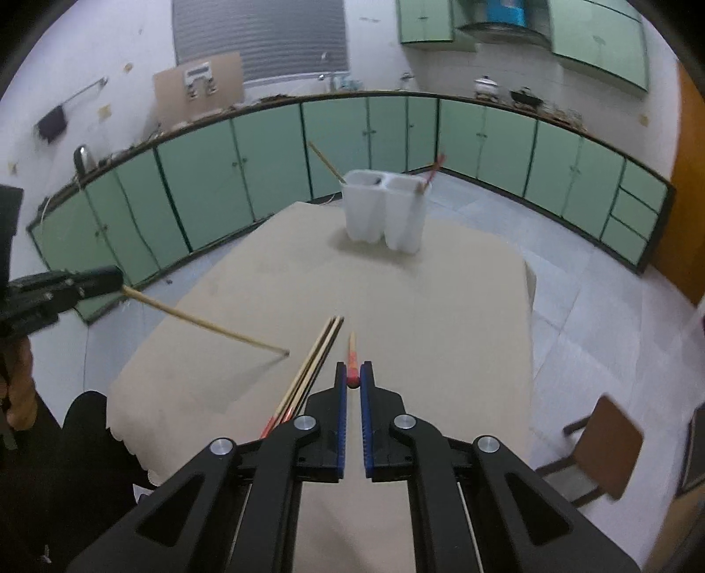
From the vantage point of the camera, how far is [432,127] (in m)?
2.02

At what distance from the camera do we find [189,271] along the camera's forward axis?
4.464 ft

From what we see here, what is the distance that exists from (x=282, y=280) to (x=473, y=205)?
1.78 m

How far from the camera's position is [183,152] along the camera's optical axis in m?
1.05

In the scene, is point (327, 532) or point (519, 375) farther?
point (519, 375)

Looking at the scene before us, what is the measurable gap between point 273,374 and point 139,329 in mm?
1234

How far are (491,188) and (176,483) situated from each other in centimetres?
251.4

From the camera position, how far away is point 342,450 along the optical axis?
7.3 centimetres

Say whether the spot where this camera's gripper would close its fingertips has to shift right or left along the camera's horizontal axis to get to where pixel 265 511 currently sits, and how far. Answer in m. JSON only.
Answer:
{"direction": "left", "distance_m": 0.021}

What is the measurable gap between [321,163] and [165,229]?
106.7cm

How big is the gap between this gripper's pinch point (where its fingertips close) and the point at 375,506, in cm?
18.0

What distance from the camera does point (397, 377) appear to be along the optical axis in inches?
12.16

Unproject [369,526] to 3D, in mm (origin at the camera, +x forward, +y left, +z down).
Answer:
(189, -17, 214)

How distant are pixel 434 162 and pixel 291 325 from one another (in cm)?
251.2

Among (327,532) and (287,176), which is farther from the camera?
(287,176)

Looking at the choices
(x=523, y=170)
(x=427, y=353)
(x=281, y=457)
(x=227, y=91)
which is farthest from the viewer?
(x=523, y=170)

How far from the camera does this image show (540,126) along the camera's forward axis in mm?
1303

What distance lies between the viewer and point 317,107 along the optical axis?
1.36 m

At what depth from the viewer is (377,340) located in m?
0.35

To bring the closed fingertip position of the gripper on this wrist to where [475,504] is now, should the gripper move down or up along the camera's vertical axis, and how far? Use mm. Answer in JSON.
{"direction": "down", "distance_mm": 22}

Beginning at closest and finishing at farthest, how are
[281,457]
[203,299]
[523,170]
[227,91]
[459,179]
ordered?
[281,457] < [203,299] < [227,91] < [523,170] < [459,179]

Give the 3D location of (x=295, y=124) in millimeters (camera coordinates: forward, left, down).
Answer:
(1354, 337, -1059)

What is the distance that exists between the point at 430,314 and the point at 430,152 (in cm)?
237.9

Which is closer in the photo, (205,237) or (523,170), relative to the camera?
(205,237)

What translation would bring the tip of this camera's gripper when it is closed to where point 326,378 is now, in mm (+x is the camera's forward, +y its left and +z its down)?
(184, 32, 57)

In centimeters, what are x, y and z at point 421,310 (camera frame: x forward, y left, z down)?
(38.3, -10.0, 1.4)

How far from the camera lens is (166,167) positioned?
3.381 ft
